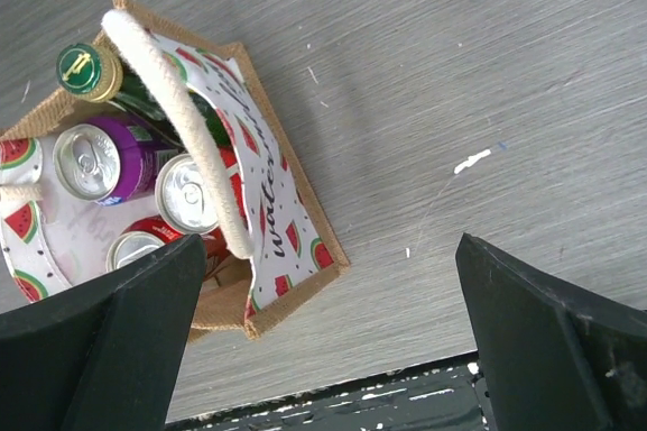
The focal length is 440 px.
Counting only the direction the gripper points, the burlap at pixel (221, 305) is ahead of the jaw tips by 44mm.
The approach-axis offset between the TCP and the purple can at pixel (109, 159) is 128mm.
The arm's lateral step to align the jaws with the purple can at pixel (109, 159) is 153mm left.
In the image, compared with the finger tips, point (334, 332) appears lower.
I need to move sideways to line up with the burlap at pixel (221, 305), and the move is 72mm left.
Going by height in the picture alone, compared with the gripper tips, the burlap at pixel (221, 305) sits lower.
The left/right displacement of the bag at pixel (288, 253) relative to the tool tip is 32mm left.
